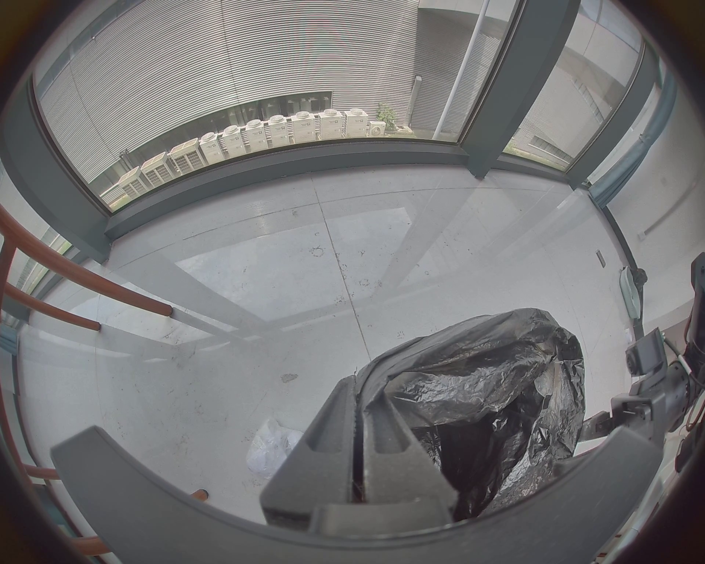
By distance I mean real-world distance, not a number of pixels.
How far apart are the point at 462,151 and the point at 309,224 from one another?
2.270ft

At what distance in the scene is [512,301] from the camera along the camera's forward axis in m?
0.439

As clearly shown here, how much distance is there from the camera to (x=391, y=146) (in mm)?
554

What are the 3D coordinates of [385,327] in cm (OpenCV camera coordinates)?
(6.8, 9.3, 38.4)

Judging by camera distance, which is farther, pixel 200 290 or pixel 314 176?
pixel 314 176

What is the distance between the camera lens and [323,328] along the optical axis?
37.1 centimetres

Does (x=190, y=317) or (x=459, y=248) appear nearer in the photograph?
(x=190, y=317)

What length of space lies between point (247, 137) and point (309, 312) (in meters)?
0.522

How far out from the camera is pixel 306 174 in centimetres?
53.1

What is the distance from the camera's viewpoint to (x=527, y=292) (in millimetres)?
457

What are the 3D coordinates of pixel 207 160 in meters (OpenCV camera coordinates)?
(-0.435, -0.365, 0.426)

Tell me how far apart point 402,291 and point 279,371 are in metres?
0.304

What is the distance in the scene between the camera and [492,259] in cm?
48.4

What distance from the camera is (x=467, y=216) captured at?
536 mm

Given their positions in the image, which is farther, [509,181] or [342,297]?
[509,181]

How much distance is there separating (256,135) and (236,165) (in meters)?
0.106

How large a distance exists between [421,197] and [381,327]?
16.39 inches

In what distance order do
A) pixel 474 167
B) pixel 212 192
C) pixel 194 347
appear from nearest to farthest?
1. pixel 194 347
2. pixel 212 192
3. pixel 474 167

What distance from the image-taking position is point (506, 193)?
63.3 cm

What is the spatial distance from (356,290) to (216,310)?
311 mm

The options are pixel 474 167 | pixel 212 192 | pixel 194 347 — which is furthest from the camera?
pixel 474 167

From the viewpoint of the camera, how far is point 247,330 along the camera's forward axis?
352mm

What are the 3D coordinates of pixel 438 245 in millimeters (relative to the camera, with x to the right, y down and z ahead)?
(229, -96, 476)
